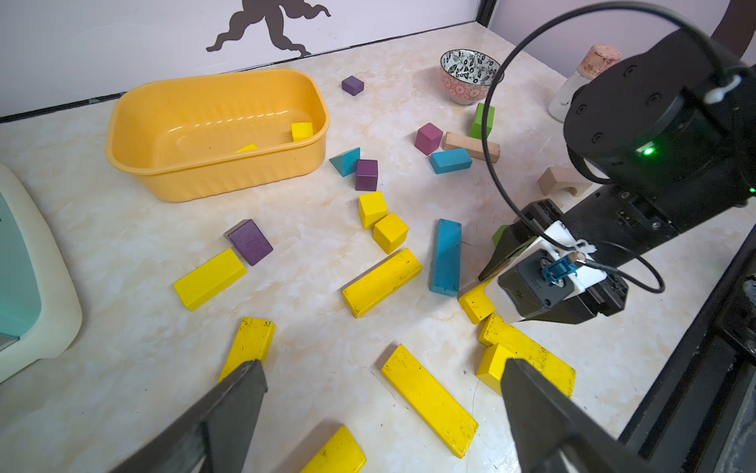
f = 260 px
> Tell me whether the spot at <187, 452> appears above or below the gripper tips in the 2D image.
In the 2D image, the spot at <187, 452> is below the gripper tips.
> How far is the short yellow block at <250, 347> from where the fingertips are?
I'd put it at 19.7 cm.
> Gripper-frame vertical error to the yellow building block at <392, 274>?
It's 8.9 cm down.
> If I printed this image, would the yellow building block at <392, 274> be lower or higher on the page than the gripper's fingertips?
The yellow building block at <392, 274> is higher in the image.
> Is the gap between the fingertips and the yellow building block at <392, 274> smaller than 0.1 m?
No
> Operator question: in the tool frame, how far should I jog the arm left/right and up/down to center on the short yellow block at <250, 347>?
Go 12.0 cm left and 11.4 cm down.
